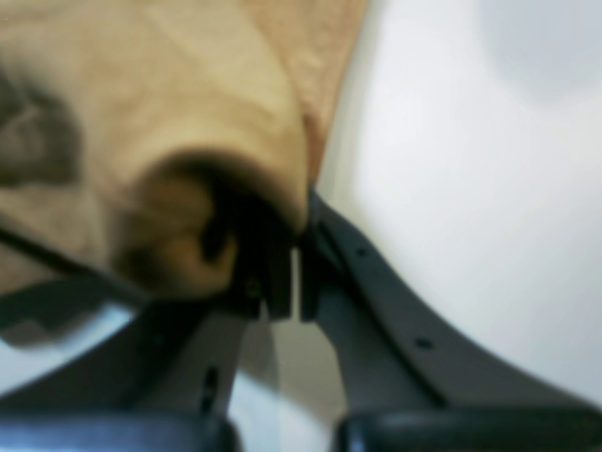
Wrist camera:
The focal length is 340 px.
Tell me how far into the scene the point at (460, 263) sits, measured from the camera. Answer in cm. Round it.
Approx. 14 centimetres
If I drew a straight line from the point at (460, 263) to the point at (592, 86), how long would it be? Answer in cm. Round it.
Approx. 11 centimetres
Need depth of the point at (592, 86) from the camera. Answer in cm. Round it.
Approx. 16 centimetres
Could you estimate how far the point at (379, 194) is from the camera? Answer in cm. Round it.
Approx. 15 centimetres
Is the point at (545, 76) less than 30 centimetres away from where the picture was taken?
Yes
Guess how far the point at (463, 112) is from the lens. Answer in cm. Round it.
Approx. 15 centimetres
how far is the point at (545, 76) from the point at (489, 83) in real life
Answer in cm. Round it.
Approx. 3 centimetres
